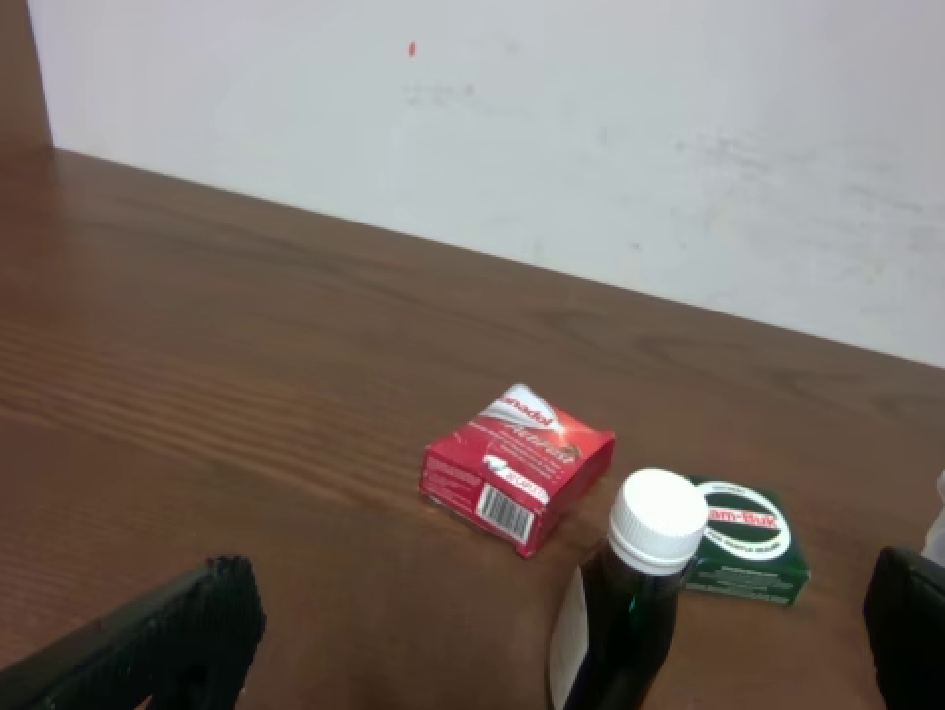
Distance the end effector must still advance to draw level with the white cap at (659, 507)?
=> 91 mm ahead.
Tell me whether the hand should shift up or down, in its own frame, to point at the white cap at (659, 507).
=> To aim directly at the white cap at (659, 507), the end effector must shift, in its own frame, down.
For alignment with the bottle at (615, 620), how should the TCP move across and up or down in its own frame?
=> 23 mm to the right and 101 mm down.
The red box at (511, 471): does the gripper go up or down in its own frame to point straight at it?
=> In the gripper's own frame, the vertical direction toward the red box at (511, 471) is down.
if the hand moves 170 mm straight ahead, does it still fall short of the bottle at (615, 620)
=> No.
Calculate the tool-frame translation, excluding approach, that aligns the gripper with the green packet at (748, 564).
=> Shift 98 mm to the right and 157 mm down.
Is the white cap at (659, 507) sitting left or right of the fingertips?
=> Right!
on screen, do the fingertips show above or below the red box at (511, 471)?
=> In the 2D image, the fingertips are below the red box at (511, 471).
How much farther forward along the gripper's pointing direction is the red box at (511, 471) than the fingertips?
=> Close to 188 mm.
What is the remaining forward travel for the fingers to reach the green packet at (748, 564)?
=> About 167 mm.
